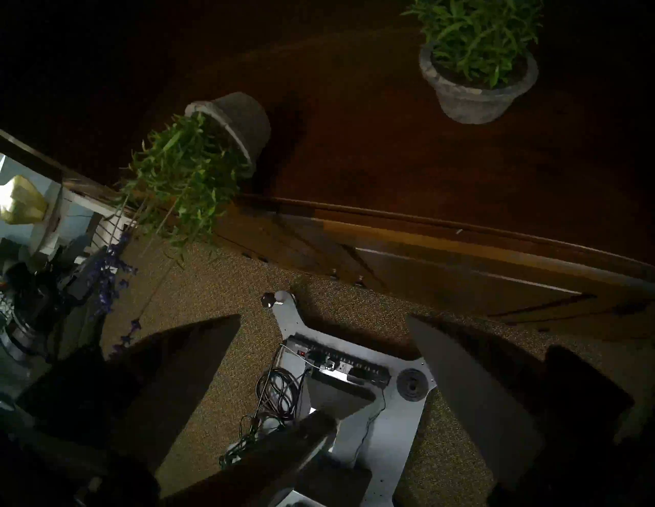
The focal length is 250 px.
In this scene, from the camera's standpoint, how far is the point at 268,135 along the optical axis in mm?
287

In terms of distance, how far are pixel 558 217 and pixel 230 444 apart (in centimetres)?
135.5

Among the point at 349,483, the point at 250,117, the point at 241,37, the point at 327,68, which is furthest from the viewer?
the point at 349,483

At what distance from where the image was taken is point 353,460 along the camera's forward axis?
27.23 inches

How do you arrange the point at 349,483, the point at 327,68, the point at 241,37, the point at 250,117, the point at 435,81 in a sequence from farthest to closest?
1. the point at 349,483
2. the point at 241,37
3. the point at 327,68
4. the point at 250,117
5. the point at 435,81

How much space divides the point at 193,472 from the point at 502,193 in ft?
5.350

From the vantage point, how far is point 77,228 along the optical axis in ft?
6.105

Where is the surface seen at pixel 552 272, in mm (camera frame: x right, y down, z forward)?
(192, 18, 180)

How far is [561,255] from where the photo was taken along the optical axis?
0.171 m

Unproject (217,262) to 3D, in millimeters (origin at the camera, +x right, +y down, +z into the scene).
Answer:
(-563, 56, 1297)

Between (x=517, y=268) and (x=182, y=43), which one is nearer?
(x=517, y=268)

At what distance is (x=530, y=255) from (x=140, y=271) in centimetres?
193.8

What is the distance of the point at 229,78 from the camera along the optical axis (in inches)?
15.71

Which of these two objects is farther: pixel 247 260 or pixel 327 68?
pixel 247 260

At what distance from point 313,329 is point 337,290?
19.3 cm

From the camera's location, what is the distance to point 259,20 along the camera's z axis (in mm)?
333

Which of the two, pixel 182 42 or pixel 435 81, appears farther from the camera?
pixel 182 42

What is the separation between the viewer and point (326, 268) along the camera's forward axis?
0.604 metres

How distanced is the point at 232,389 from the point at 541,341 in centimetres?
122.0

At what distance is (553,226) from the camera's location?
0.568ft

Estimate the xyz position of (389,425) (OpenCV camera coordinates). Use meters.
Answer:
(0.211, 0.557, 0.737)

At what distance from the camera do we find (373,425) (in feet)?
2.467

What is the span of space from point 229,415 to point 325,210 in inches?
46.43
